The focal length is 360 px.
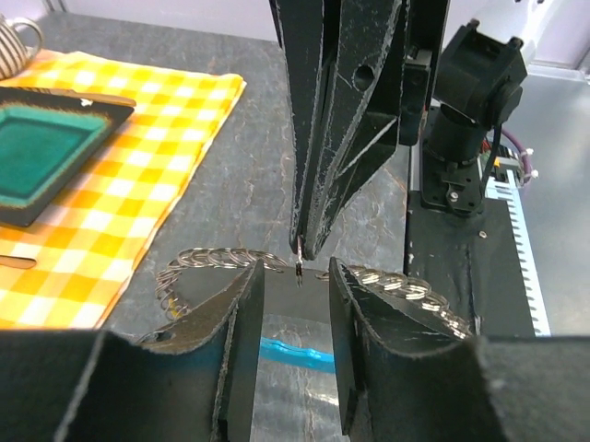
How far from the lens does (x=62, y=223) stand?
1.222ft

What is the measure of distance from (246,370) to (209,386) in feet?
0.129

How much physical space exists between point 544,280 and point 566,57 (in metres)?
0.489

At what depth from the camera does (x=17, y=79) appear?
53.4cm

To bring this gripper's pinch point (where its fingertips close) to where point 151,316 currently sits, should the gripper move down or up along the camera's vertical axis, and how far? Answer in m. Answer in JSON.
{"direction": "down", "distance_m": 0.065}

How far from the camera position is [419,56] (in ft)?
0.521

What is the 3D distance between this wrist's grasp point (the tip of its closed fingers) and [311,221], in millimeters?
23

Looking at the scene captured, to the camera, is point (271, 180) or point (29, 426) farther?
point (271, 180)

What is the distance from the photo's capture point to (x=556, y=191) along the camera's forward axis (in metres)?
0.437

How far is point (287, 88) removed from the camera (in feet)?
1.824

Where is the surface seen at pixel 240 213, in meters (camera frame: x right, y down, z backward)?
(-0.066, -0.010, -0.397)

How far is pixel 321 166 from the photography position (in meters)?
0.153

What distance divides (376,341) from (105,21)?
0.826 meters

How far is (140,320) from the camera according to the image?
1.037 ft

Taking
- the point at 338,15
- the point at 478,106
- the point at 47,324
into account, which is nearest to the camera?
the point at 338,15

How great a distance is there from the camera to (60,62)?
0.566m

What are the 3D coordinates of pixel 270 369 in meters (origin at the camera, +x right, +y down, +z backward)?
(-0.024, 0.121, -0.295)

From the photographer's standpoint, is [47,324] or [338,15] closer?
[338,15]

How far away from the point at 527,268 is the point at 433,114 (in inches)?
9.37

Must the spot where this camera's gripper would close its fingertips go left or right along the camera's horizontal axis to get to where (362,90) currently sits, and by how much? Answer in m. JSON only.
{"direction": "right", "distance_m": 0.026}

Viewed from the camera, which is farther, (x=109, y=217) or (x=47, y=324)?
(x=109, y=217)

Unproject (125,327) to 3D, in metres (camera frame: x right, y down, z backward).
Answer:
(-0.152, 0.091, -0.311)

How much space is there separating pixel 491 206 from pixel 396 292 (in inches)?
12.13

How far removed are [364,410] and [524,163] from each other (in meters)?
0.493

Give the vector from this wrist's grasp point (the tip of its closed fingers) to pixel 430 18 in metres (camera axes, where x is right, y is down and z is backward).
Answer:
(0.057, -0.105, -0.002)

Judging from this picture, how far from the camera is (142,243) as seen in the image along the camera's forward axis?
1.173 feet

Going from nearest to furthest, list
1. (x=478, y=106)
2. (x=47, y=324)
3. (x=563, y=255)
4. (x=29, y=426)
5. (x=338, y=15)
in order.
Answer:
(x=29, y=426) → (x=338, y=15) → (x=47, y=324) → (x=478, y=106) → (x=563, y=255)
